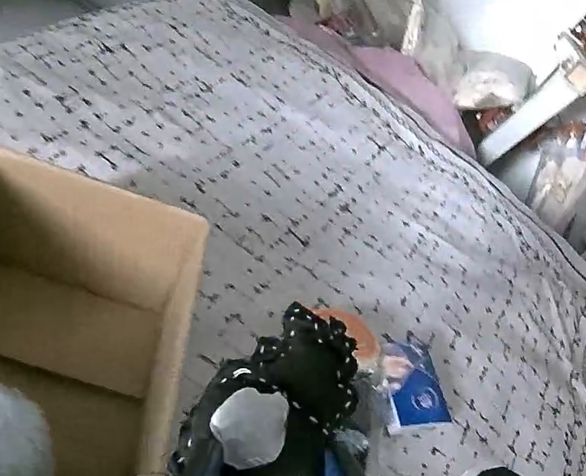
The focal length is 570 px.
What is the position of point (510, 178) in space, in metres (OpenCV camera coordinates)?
(0.493, -0.146, 1.230)

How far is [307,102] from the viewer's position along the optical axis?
0.683 metres

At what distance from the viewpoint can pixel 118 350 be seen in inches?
13.44

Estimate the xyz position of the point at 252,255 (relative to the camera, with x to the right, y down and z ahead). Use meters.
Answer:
(-0.032, 0.014, 0.462)

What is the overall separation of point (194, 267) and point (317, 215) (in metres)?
0.252

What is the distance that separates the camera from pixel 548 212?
1098 millimetres

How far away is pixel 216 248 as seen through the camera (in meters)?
0.450

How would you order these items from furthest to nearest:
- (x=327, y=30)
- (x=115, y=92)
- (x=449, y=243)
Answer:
(x=327, y=30) → (x=449, y=243) → (x=115, y=92)

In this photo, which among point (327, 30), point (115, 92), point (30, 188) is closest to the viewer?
point (30, 188)

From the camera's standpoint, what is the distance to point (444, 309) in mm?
525

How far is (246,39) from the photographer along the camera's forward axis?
0.716 m

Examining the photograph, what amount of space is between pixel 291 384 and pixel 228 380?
0.017m

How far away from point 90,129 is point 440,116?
585mm

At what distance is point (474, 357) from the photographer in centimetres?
49.8

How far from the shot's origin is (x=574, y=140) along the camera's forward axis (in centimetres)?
106.2

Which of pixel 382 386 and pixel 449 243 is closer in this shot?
pixel 382 386

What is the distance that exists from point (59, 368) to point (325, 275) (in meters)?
0.237

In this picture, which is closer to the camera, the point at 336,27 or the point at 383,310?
the point at 383,310

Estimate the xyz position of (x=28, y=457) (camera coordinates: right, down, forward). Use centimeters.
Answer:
(-11.7, 9.4, 21.8)

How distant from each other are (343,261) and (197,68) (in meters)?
0.290

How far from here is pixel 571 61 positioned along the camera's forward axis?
73.6 cm

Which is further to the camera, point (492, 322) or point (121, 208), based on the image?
point (492, 322)

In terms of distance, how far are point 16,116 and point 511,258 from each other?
0.580m
